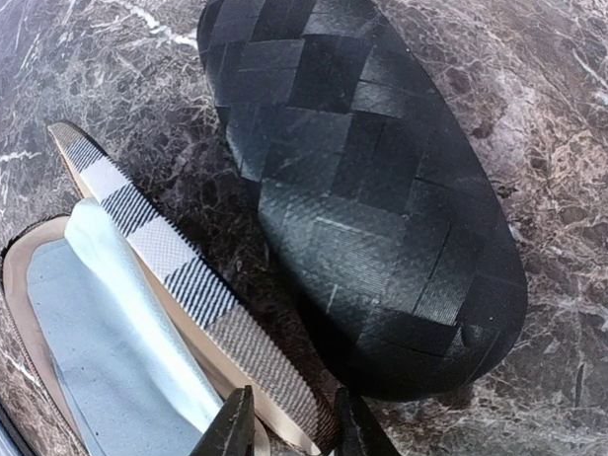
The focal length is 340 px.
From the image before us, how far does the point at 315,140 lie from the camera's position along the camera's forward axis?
81mm

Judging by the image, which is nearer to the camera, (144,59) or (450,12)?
(450,12)

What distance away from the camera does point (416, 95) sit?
0.073 metres

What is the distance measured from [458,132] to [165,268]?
0.252ft

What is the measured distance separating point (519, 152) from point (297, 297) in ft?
0.288

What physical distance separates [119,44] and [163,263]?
0.545 ft

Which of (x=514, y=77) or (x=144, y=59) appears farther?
(x=144, y=59)

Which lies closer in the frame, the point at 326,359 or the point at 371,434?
the point at 371,434

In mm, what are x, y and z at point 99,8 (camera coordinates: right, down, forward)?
(-146, -160, 177)

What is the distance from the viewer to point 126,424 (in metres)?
0.099

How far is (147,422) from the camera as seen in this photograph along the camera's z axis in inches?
4.06

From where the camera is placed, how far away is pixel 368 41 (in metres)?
0.077

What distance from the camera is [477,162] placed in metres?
0.071

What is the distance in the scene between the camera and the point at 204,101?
13.8 centimetres

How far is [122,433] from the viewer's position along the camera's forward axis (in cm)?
9.6

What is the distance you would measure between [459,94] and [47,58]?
292 mm

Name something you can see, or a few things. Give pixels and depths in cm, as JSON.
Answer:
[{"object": "black case", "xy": [361, 190], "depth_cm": 7.5}]

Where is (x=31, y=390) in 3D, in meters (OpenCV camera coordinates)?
(-0.211, 0.126, 0.181)
